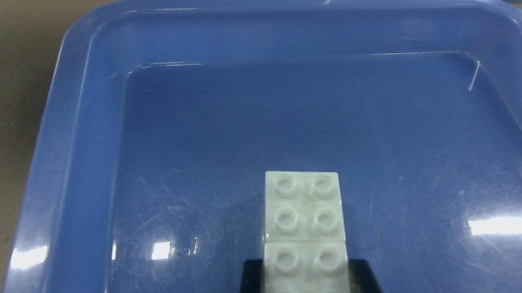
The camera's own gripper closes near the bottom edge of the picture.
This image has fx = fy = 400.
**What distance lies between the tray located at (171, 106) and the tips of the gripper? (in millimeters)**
118mm

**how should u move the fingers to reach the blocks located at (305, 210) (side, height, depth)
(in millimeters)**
left by 0mm / up by 30mm / forward by 7mm

